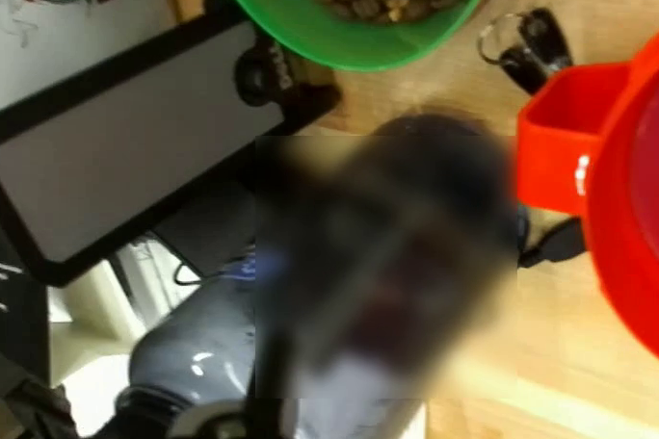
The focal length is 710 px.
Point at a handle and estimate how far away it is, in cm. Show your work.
Location: (565, 115)
Endpoints: (519, 115), (598, 141)
Apparent size = √((598 − 519)² + (141 − 115)²) = 83 px
Real size ≈ 2.6 cm
Distance from the camera = focal length × real size ÷ apparent size = 710 × 2.6 ÷ 83 = 22.2 cm
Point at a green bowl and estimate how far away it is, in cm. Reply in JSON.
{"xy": [346, 44], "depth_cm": 26.3}
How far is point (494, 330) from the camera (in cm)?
38.3
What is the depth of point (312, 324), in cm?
23.0
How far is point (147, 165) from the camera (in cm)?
27.5
